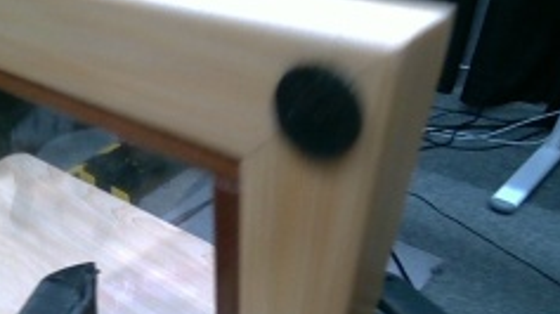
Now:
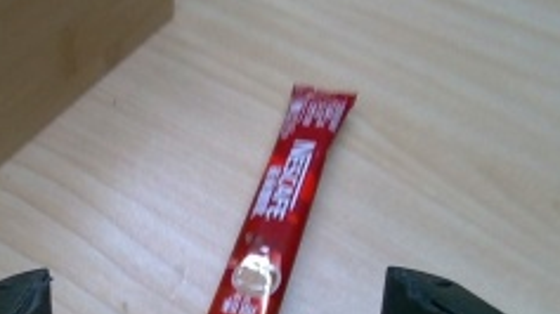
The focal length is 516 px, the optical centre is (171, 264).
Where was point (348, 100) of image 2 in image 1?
out of view
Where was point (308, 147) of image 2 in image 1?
out of view
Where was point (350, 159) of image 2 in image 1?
out of view
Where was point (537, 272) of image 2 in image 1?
out of view
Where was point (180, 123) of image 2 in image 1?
out of view
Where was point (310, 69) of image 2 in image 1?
out of view
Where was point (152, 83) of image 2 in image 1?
out of view
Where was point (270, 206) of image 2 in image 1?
out of view
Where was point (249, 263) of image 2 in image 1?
out of view
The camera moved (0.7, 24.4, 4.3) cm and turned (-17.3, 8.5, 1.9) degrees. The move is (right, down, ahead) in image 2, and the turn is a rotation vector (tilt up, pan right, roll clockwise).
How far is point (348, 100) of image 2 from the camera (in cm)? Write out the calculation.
In image 1: out of view, so can't triangulate
Estimated depth: about 21.2 cm
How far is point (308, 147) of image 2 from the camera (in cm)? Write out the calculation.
In image 1: out of view, so can't triangulate
Estimated depth: about 19.7 cm
